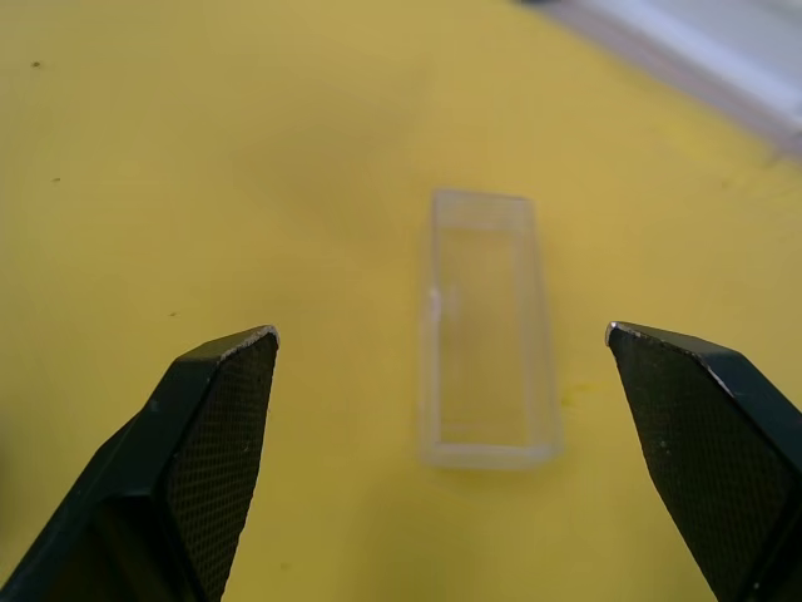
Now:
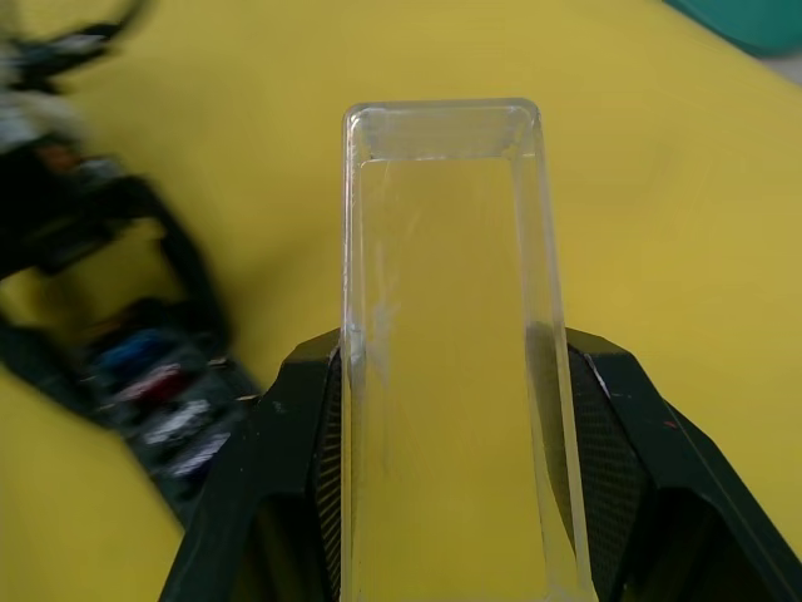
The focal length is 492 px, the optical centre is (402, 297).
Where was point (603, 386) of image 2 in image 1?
on the gripper
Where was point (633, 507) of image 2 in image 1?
on the gripper
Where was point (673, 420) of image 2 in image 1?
on the gripper
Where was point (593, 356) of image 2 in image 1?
on the gripper
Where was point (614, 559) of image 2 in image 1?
on the gripper
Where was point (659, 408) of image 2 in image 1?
on the gripper
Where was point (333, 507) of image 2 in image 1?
on the gripper
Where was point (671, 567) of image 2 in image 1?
on the gripper
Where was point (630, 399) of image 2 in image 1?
on the gripper
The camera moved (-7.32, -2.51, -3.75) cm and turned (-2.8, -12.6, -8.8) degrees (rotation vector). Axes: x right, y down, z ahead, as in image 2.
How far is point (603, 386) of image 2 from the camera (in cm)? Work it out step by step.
In image 1: it moves with the camera, so can't triangulate
Depth by eye ≈ 7.0 cm
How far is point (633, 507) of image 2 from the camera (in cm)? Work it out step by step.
In image 1: it moves with the camera, so can't triangulate
Depth by eye ≈ 6.1 cm
